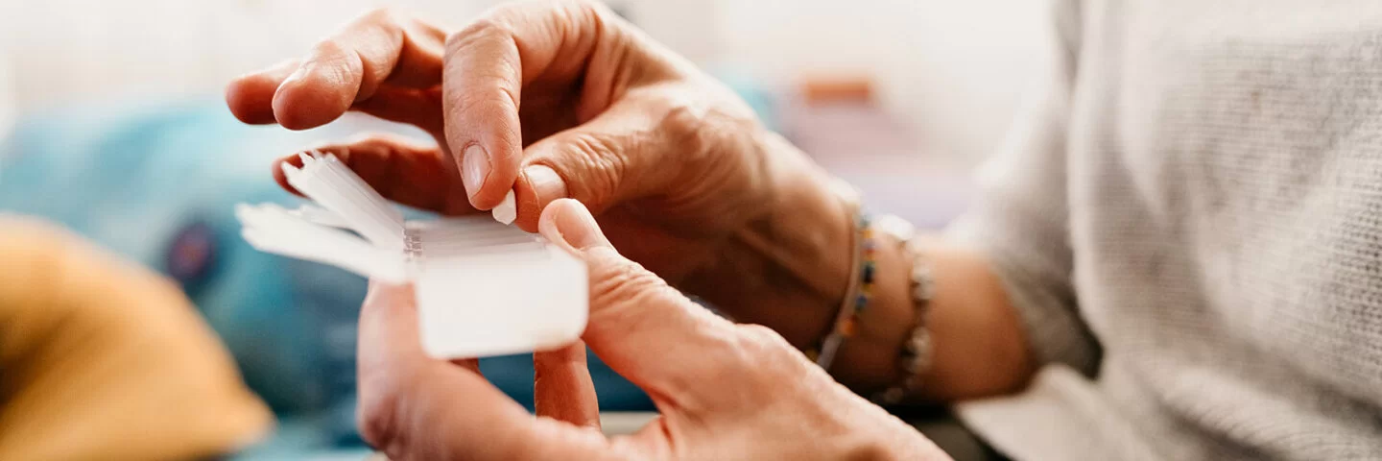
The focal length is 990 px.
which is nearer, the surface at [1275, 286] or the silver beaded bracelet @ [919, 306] The surface at [1275, 286], I think.
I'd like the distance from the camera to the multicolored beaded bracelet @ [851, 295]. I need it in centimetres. I'd estimate 30.5 cm.
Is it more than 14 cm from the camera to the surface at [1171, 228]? yep
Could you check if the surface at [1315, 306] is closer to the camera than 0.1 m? nope
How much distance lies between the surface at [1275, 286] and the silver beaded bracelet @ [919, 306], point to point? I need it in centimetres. About 10.6 cm.
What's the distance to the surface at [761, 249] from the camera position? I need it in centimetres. 29.1 cm.
